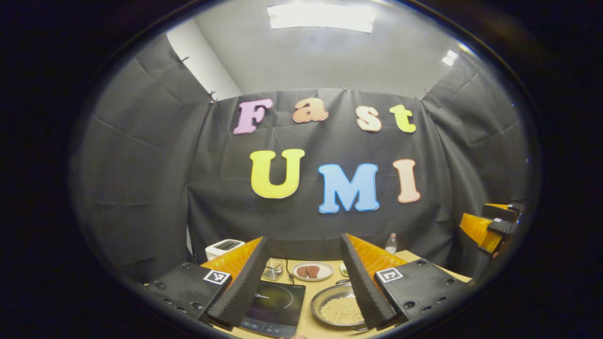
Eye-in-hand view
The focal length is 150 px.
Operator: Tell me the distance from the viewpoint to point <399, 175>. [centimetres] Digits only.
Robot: 85.0
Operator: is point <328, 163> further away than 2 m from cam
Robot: no
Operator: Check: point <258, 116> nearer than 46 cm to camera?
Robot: no
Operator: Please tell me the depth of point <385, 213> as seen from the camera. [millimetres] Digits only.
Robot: 804
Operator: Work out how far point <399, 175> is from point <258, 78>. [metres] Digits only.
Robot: 3.089
